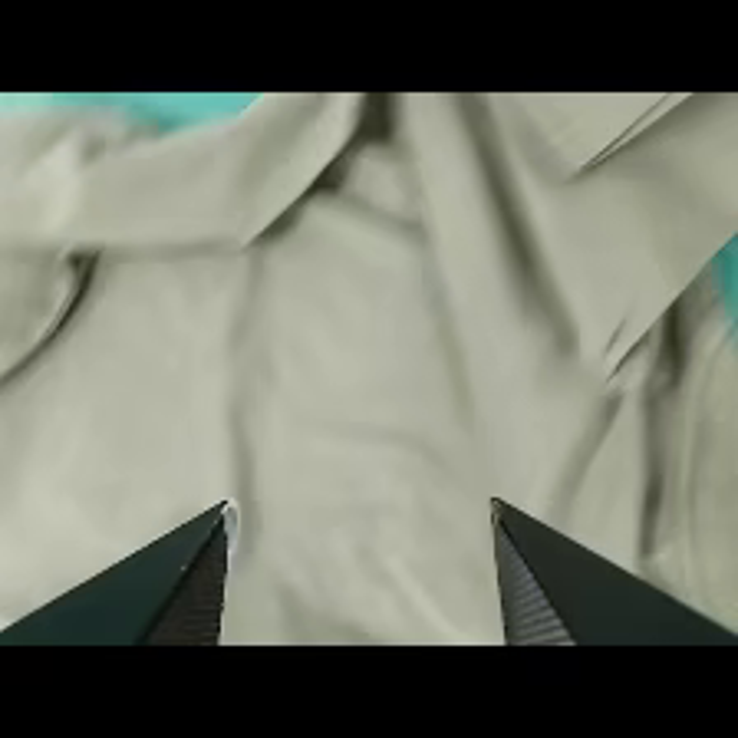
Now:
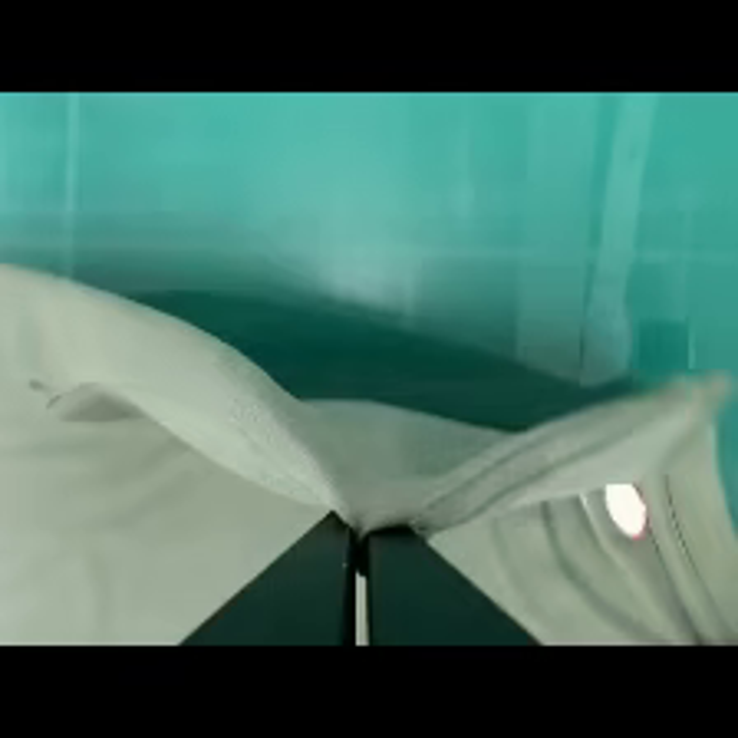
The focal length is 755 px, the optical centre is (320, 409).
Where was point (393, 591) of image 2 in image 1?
on the gripper
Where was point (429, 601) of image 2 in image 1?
on the gripper
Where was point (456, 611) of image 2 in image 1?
on the gripper
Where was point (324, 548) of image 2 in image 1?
on the gripper
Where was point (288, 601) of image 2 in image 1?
on the gripper
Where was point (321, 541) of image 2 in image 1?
on the gripper
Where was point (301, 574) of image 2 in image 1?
on the gripper
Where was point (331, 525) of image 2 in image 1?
on the gripper
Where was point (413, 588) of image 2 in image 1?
on the gripper
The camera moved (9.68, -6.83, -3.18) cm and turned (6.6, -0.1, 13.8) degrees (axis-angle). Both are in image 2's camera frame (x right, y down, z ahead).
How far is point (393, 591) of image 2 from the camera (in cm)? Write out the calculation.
In image 1: it moves with the camera, so can't triangulate
Depth ≈ 12.1 cm
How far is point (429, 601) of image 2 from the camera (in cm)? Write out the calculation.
In image 1: it moves with the camera, so can't triangulate
Depth ≈ 11.5 cm
